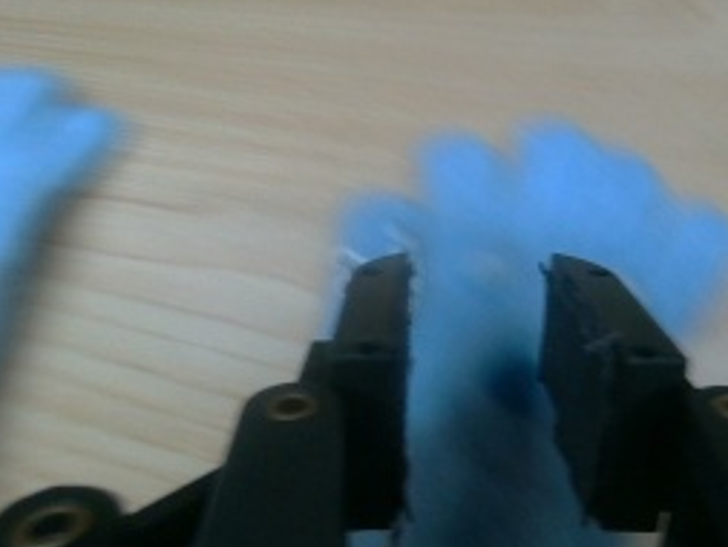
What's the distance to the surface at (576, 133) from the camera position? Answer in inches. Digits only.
6.4

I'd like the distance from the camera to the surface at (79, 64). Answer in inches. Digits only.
7.5

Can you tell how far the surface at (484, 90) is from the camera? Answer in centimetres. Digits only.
17.2

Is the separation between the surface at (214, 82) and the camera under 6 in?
Nope

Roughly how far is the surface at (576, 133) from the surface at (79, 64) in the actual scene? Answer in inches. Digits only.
5.7

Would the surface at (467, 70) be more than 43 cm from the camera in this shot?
Nope

